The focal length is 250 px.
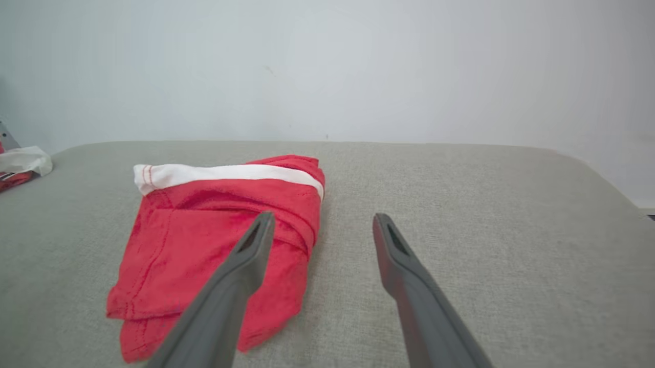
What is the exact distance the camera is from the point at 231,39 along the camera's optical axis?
59.6 cm

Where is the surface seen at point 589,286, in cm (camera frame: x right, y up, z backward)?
(20.3, -7.9, -18.3)

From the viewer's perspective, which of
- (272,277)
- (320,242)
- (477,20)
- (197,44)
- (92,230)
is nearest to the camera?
(272,277)

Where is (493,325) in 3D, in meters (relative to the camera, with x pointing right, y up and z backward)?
(0.113, -0.096, -0.166)

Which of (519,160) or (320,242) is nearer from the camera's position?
(320,242)

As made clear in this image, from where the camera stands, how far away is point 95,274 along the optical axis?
8.46 inches

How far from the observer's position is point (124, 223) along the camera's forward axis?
26.5 cm

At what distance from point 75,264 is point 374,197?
30.0 centimetres

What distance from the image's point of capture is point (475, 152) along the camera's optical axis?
0.370 meters

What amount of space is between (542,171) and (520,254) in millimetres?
174

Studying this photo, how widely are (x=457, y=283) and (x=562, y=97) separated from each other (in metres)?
0.593

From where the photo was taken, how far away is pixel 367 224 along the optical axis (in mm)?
243

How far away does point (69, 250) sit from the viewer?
24.0cm

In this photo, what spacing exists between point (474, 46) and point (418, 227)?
0.476 meters

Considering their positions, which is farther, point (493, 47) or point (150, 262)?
point (493, 47)

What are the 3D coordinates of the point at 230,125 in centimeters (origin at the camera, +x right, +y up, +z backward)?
(-28.3, 17.3, -73.9)

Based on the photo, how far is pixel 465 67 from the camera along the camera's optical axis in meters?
0.532

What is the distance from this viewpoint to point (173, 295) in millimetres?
160

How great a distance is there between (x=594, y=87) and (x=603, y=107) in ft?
0.187

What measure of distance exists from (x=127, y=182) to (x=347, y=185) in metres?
0.298

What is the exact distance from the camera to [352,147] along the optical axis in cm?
40.4

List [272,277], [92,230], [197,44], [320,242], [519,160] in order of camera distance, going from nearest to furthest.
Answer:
[272,277] → [320,242] → [92,230] → [519,160] → [197,44]

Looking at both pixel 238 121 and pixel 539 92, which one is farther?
pixel 238 121
